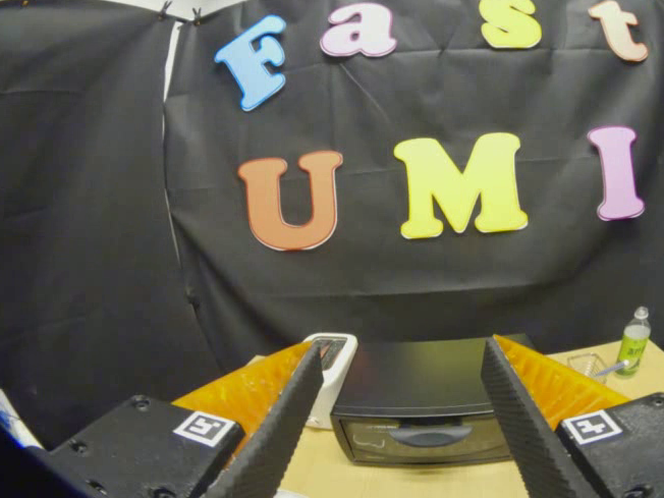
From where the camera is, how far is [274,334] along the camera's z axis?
1027 mm

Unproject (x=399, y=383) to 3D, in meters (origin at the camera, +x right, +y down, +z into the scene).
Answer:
(0.095, 0.246, 0.472)

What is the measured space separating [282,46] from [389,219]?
77.8cm

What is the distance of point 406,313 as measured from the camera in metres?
0.894

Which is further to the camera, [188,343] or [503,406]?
[188,343]

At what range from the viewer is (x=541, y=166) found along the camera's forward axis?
739mm

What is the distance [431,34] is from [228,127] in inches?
29.47

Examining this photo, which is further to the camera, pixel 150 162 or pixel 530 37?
pixel 150 162

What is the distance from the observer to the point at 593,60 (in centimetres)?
59.8

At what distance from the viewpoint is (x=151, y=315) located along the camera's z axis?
94.6 centimetres

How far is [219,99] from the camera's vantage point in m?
1.004

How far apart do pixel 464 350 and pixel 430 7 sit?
114.2 centimetres

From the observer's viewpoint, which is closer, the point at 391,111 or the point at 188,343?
the point at 391,111

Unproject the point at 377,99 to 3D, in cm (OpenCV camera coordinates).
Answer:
(11.4, -49.6, 85.3)

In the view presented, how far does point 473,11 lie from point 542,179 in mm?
692

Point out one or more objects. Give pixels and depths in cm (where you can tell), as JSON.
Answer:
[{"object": "small clear bottle", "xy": [632, 341]}, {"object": "clear container", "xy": [587, 366]}, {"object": "toaster oven", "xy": [424, 406], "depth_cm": 40.0}]

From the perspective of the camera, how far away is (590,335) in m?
0.738

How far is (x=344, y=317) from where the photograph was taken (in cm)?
94.6
